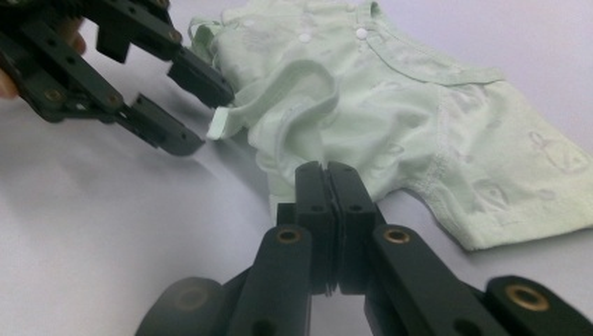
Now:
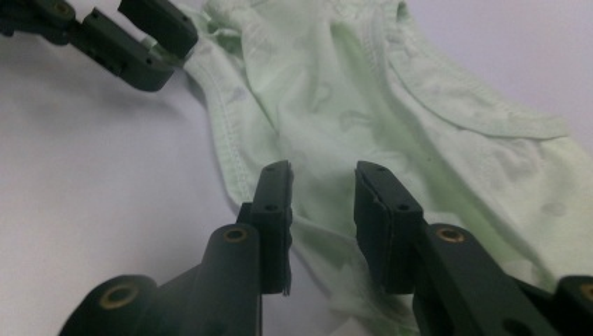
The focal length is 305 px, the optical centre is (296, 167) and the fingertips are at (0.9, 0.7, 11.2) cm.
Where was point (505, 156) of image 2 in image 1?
[459, 96]
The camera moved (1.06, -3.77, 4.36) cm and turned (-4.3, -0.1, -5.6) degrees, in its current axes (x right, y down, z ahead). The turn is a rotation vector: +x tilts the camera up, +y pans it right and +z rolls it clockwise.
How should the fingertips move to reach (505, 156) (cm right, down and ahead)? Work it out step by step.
In image 1: (459, 96)
Lens distortion: small
Without the rotation = (459, 96) rotated by (4.3, 0.1, 5.6) degrees = (470, 88)
Parallax in y = 88 − 156 = -68 px
Pixels from centre = 88 − 167 = -79 px
Depth = (focal length × move down − pixels from centre × move ahead) ÷ parallax = (305 × (-3.77) − (-79) × 4.36) ÷ (-68) = (-1149.85 − (-344.44)) ÷ (-68) = -805.41 ÷ (-68) = 11.8 cm
Right of the camera ≈ 8.2 cm
Down from the camera ≈ -0.5 cm
From the fingertips = (right, down, depth) − fingertips = (8.2, -0.5, 11.8) − (0.9, 0.7, 11.2) = (7.3, -1.2, 0.6) cm
Is that point where the fingertips would close? no
